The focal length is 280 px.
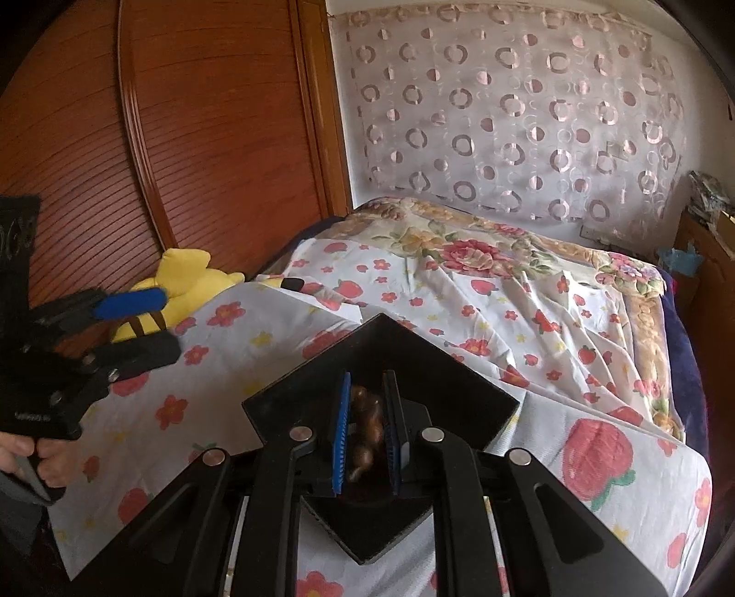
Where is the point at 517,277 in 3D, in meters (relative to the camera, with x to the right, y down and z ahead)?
(0.461, -0.100, 0.768)

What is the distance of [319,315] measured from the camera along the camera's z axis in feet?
1.05

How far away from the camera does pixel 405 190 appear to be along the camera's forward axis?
1.94 metres

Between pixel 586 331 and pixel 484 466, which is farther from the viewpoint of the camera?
pixel 586 331

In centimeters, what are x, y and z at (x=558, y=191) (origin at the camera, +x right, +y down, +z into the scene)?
(119.5, -74.0, 134.0)

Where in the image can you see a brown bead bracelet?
[364, 428]

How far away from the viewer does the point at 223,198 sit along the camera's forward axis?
778 mm

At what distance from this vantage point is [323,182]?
1144 mm

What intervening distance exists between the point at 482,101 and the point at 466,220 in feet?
3.07

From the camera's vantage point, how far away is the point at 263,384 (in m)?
0.25

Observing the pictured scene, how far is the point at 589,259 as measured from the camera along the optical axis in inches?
31.83

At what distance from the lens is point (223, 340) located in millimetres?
306

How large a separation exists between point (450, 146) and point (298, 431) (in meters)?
1.94

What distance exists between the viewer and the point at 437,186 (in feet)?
5.88

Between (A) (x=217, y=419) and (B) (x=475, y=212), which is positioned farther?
(B) (x=475, y=212)

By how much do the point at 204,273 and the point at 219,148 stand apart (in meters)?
0.44

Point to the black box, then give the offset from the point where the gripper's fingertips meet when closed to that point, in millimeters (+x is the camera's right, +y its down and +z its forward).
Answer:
(294,402), offset (-53, 31, 64)

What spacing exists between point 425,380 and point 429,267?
2.241ft
